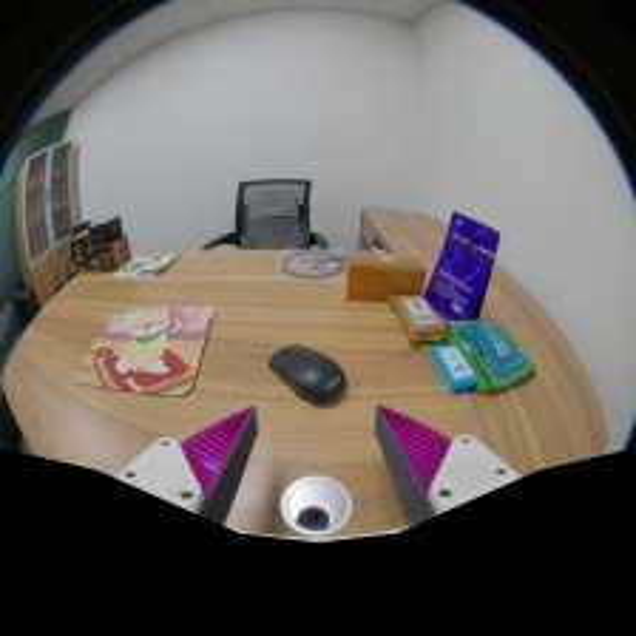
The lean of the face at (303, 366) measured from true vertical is 77 degrees.
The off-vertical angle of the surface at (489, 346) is 85 degrees.
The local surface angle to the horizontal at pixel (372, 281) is 88 degrees.
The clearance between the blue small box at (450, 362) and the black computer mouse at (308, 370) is 148 millimeters.
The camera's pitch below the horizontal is 36 degrees.
